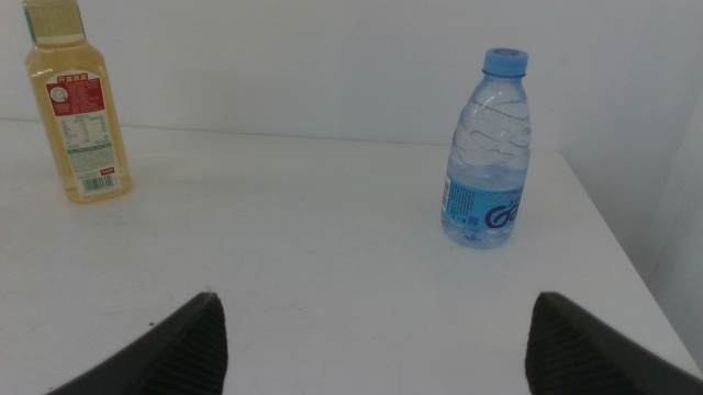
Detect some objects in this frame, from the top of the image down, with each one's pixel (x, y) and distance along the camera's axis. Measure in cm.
yellow liquid bottle: [69, 80], 42.0 cm
clear plastic water bottle: [489, 157], 38.7 cm

